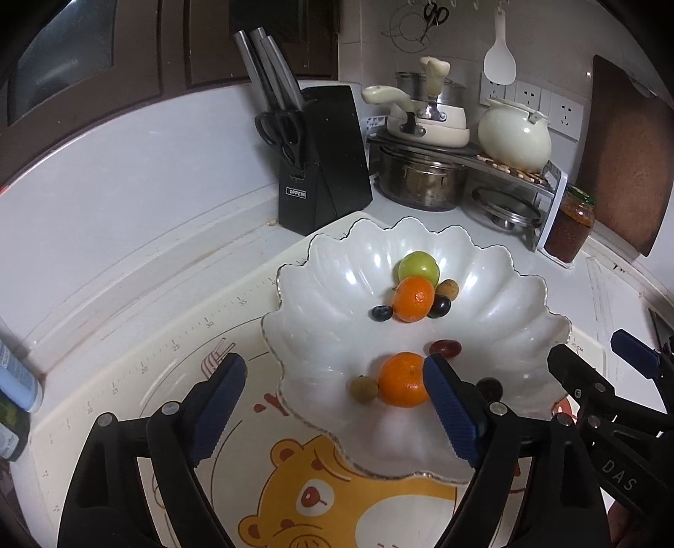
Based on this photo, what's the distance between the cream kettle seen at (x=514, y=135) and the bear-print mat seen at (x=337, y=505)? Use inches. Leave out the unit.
22.3
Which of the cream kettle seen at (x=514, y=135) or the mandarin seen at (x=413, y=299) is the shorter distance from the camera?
mandarin
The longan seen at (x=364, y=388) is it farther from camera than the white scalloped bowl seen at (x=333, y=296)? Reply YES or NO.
NO.
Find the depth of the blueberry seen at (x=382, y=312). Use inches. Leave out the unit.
10.4
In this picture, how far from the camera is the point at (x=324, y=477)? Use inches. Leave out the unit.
6.3
